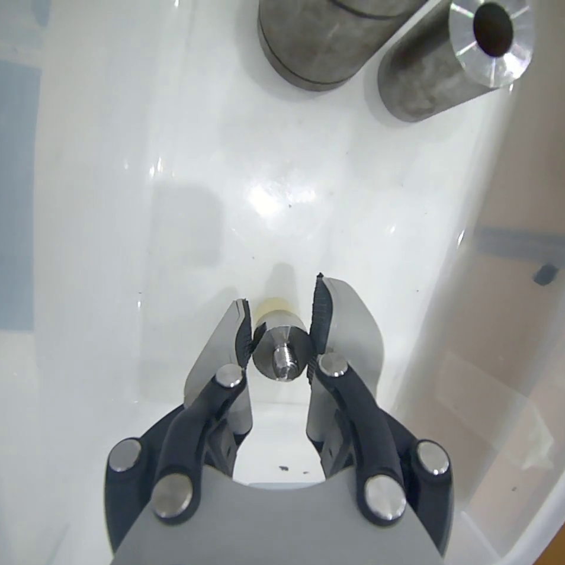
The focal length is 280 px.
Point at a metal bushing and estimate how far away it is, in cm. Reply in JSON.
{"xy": [455, 56], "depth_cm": 8.8}
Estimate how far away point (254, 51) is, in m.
0.120
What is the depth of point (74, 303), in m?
0.138
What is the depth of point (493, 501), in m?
0.125
